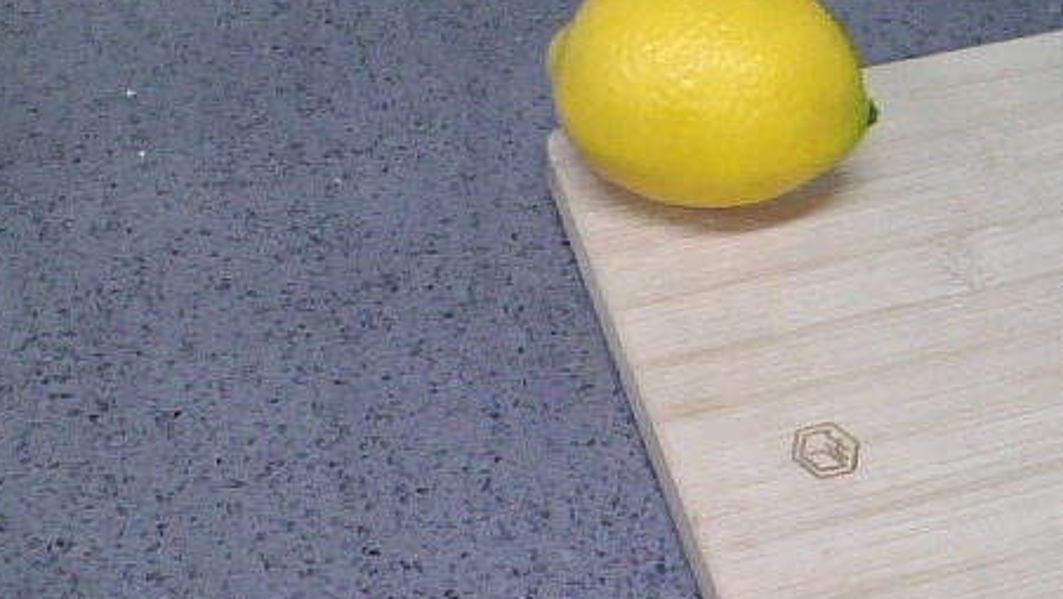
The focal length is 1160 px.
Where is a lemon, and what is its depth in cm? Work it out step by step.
Position in the image: (708, 83)
Edge pixels: (565, 127), (844, 34)
Span in the image = √((844 − 565)² + (127 − 34)²) = 294 px
Actual span ≈ 7.8 cm
Distance from the camera = focal length × actual span ÷ span in the image = 1160 × 7.8 ÷ 294 = 30.8 cm
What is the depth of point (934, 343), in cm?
31.6
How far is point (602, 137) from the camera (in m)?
0.316
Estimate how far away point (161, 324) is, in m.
0.348
